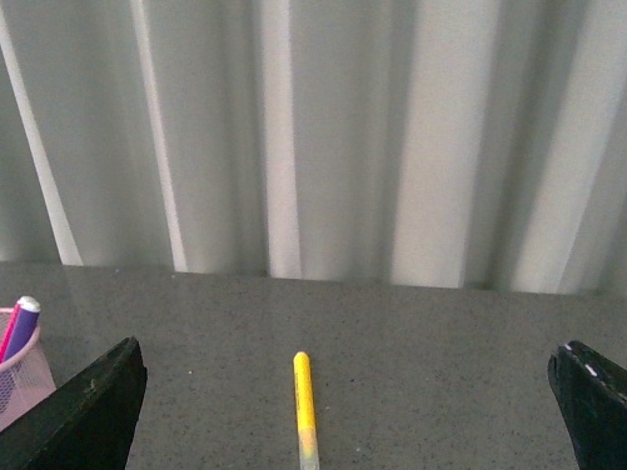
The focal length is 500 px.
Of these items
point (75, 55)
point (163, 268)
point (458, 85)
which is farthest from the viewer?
point (163, 268)

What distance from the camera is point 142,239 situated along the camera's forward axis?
71.6cm

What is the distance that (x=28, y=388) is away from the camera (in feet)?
1.258

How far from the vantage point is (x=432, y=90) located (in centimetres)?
52.4

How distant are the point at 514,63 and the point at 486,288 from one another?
0.301 m

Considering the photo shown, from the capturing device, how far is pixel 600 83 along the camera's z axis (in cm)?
50.1

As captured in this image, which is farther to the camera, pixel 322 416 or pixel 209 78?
pixel 209 78

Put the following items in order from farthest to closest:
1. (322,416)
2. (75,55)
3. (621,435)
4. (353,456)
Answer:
1. (75,55)
2. (322,416)
3. (353,456)
4. (621,435)

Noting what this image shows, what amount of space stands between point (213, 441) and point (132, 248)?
0.378 meters

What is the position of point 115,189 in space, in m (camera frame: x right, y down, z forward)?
(-0.265, -0.061, 0.661)

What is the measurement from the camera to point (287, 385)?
481mm

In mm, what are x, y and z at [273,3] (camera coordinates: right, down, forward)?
(-40, -229, 492)

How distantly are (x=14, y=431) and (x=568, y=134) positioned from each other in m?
0.579

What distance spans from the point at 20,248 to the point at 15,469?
2.460 ft

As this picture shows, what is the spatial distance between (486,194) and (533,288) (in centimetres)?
14.4

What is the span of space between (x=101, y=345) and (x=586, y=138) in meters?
0.563

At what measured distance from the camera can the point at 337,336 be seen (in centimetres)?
55.0

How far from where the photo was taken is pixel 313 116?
1.783 feet

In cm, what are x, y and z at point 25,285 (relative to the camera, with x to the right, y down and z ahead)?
(-37.5, 6.6, 63.3)

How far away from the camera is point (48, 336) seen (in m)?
0.545

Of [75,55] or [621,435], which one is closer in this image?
[621,435]

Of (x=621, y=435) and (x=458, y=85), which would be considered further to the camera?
(x=458, y=85)

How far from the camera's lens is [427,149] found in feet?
1.827
